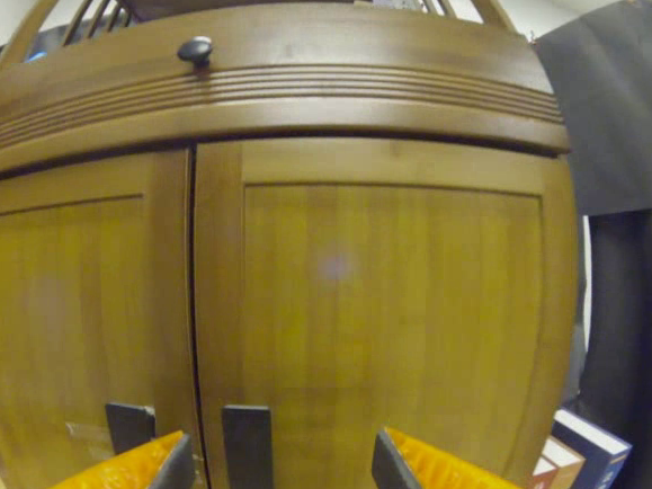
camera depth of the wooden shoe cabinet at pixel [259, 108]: 8.7in
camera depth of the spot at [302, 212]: 8.8in
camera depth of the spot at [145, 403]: 8.4in
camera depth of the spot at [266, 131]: 8.8in
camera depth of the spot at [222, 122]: 8.6in
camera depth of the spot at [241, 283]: 8.7in
